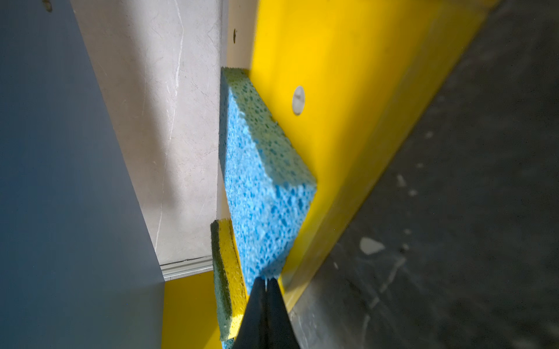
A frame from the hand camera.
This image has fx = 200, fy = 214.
(1) Distance from the partly hidden blue sponge at (260, 181) to the spot at pixel (273, 311)?
Solution: approximately 4.4 centimeters
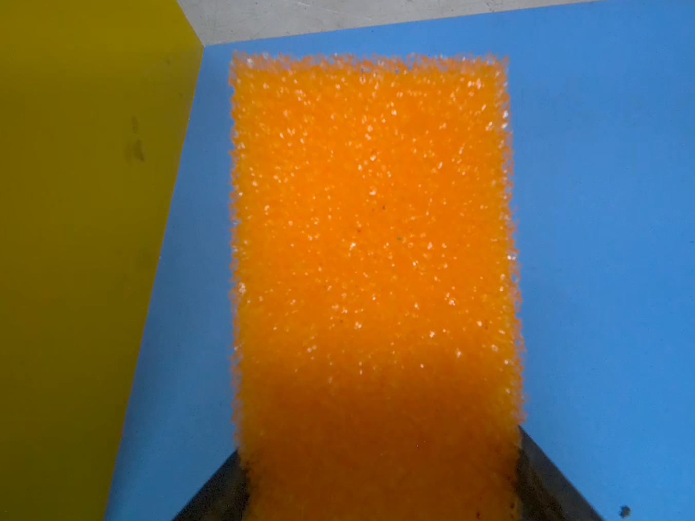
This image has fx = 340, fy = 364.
(2) Distance from the orange sponge at (373, 254) to the spot at pixel (58, 283)?
Solution: approximately 8.9 centimeters
